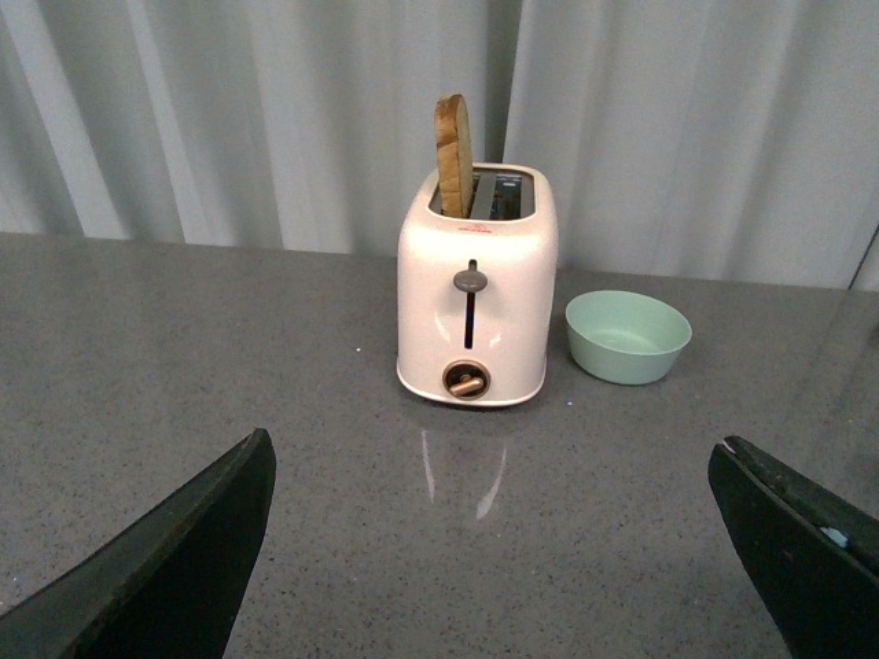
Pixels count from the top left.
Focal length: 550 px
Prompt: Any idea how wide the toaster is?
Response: 12.1 cm

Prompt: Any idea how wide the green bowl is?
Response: 11.2 cm

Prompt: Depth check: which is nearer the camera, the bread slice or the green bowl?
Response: The bread slice

